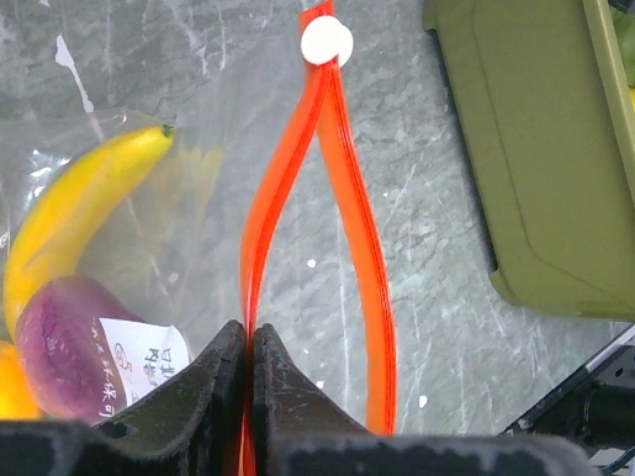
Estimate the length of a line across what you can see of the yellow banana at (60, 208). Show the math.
Actual size: about 3.3 cm
Edges: (42, 194), (92, 233)
Size in pixels = sqrt((92 - 42)^2 + (233 - 194)^2) = 63 px
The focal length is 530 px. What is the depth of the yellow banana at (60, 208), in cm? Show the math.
Distance from the camera = focal length * actual size / size in pixels = 530 * 3.3 / 63 = 27.8 cm
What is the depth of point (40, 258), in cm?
28.7
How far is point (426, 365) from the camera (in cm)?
46.4
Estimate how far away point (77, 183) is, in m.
0.28
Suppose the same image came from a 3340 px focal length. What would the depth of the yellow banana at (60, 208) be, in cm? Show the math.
Distance from the camera = focal length * actual size / size in pixels = 3340 * 3.3 / 63 = 175.0 cm
